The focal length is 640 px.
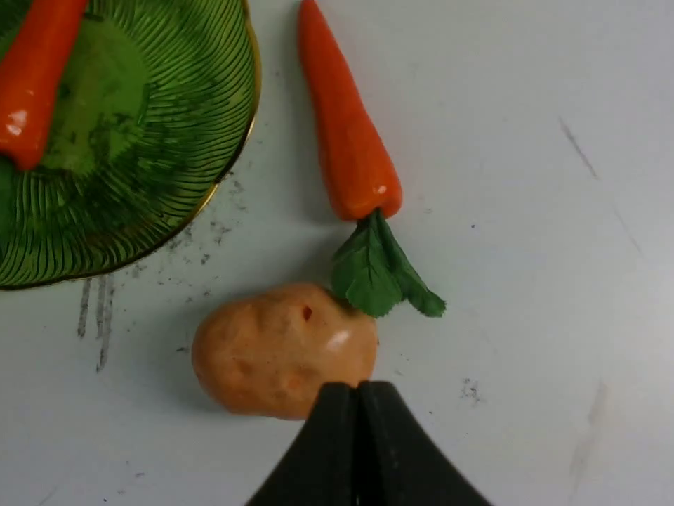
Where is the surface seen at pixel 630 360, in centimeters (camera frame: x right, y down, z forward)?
(16.1, 5.9, 35.1)

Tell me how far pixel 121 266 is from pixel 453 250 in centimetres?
18.3

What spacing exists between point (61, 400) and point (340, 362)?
0.169 m

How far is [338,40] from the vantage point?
15.44 inches

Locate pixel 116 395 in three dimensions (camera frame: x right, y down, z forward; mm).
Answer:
(-124, 80, 358)

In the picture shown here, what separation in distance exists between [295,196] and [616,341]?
7.81 inches

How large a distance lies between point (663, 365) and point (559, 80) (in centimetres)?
17.4

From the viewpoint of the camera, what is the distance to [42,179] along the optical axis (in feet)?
1.241

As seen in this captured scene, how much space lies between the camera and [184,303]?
366 millimetres

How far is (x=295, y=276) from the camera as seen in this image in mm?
366

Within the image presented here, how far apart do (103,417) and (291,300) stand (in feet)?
0.451

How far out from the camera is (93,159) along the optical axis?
381 millimetres

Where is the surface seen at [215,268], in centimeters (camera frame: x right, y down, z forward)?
(-7.0, 0.9, 36.9)

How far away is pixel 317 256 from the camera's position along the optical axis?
0.368 metres

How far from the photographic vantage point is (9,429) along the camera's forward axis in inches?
14.07

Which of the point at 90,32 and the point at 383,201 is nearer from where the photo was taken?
the point at 383,201

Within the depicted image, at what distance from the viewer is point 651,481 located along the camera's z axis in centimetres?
33.9

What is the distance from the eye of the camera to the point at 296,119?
1.259ft

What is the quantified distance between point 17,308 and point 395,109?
249 mm
